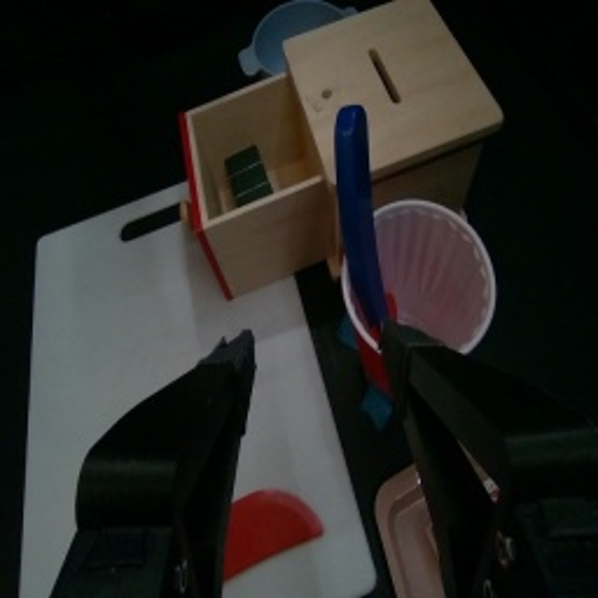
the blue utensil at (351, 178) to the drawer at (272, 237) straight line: 0.132 m
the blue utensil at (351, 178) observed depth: 0.217 m
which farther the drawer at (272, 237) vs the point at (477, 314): the drawer at (272, 237)
